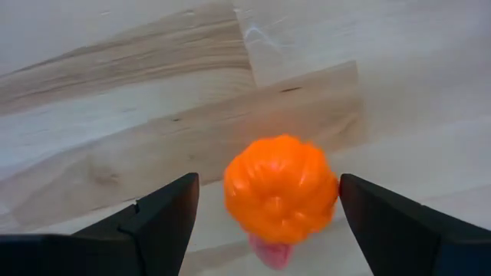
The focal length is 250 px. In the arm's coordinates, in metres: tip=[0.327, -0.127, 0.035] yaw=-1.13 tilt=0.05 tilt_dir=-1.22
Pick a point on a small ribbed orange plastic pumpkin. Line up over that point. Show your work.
Small ribbed orange plastic pumpkin: pixel (280, 183)
Where the gripper would land: (270, 183)
Gap right in the picture ≈ 0.002 m
Gap up in the picture ≈ 0.007 m
Picture right, in the arm's axes = (cos(yaw), sin(yaw)) = (cos(-1.13), sin(-1.13)) = (0.427, -0.904)
Picture up, in the arm's axes = (-sin(yaw), cos(yaw)) = (0.904, 0.427)
Move = gap right × picture right + gap up × picture up = 0.002 × (0.427, -0.904) + 0.007 × (0.904, 0.427) = (0.007, 0.001) m
Target = tip + move = (0.327, -0.127) + (0.007, 0.001) = (0.334, -0.126) m
Distance to move = √(0.007² + 0.001²) = 0.007 m
Lined up before moving (within 0.02 m)? 0.007 < 0.02, so yes
